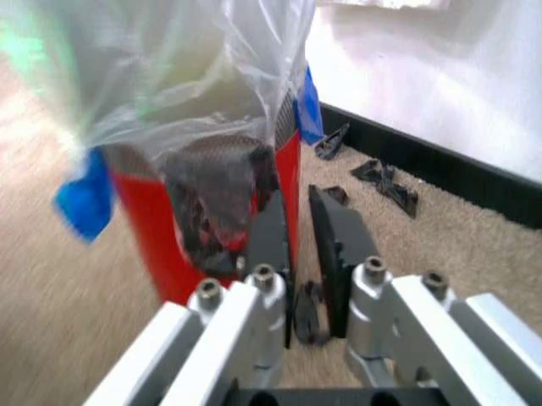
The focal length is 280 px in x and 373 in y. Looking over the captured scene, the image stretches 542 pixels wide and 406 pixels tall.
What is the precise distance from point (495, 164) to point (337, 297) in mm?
404

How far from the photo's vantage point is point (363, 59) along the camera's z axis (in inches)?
18.77

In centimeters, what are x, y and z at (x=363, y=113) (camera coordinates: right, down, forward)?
(17.8, -12.8, 51.3)

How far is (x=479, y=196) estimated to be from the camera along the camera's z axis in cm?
39.3

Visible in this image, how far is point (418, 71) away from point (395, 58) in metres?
0.04

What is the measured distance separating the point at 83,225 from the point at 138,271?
0.10m

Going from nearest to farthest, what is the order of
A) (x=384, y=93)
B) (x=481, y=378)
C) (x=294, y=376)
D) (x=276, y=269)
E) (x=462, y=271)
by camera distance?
(x=481, y=378)
(x=276, y=269)
(x=294, y=376)
(x=462, y=271)
(x=384, y=93)

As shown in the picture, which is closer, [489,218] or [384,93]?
[489,218]

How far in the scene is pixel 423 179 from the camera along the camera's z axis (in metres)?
0.45

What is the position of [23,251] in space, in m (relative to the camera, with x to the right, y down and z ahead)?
(-0.375, 0.054, 0.415)

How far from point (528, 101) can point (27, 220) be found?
750mm

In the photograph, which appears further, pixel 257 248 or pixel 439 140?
pixel 439 140

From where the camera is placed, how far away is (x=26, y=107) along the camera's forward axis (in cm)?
87.0

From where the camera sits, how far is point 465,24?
351 millimetres

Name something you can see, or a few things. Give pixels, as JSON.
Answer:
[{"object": "black wire-mesh trash bin", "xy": [212, 211]}]

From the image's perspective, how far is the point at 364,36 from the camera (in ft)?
1.51

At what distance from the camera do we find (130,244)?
40.0 cm

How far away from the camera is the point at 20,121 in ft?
2.61
